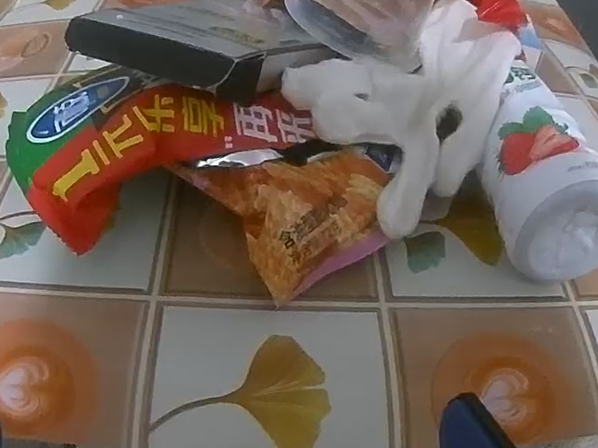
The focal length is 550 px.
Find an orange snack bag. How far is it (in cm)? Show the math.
Location: (310, 229)
Edge pixels: (279, 159), (295, 296)
Size in pixels = √((295 − 279)² + (296 − 159)²) = 138 px
Actual size ≈ 5.9 cm
Depth = focal length × actual size ÷ size in pixels = 550 × 5.9 ÷ 138 = 23.5 cm
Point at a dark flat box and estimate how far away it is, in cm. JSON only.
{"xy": [193, 45], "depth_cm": 19.1}
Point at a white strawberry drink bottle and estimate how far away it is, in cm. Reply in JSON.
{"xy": [548, 171], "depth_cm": 20.3}
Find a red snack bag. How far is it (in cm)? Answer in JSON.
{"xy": [130, 157], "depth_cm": 21.6}
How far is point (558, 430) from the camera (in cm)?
19.0
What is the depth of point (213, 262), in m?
0.254
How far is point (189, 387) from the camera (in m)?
0.213
